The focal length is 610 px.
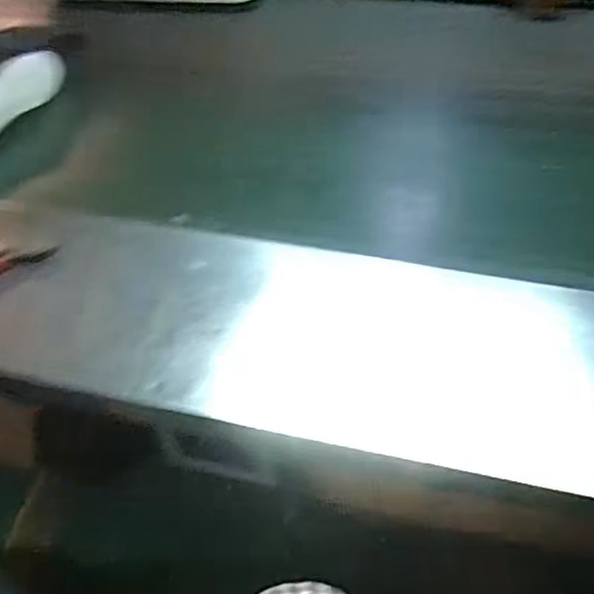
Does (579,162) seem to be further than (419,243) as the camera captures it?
No

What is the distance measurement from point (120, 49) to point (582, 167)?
3.384 feet

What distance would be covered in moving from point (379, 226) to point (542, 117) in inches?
17.22

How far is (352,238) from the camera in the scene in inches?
60.89

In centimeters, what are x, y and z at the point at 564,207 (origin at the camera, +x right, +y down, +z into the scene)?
(54.9, -18.6, 127.8)

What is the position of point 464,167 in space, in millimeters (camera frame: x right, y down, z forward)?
(380, -297, 1397)

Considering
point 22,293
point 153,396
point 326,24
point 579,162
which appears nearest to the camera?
point 153,396

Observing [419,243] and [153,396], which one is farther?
[419,243]

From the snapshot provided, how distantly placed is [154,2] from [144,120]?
269mm

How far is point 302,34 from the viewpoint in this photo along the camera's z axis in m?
1.393

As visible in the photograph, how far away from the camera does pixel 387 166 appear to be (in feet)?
4.850

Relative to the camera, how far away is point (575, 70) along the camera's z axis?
1.200 metres

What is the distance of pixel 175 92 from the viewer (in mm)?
1441

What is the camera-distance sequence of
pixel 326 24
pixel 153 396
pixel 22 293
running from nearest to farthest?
pixel 153 396 → pixel 22 293 → pixel 326 24

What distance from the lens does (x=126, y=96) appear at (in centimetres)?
141.3

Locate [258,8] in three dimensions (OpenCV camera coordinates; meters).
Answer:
(-0.088, -0.662, 1.364)

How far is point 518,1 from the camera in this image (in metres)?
1.211

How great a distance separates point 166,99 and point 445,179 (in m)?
0.694

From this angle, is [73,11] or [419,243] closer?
[73,11]

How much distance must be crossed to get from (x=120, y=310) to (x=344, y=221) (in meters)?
0.903

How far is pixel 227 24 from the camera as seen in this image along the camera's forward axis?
4.541 feet

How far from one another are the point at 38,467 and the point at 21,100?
2.403 ft

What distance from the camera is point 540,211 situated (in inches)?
51.79
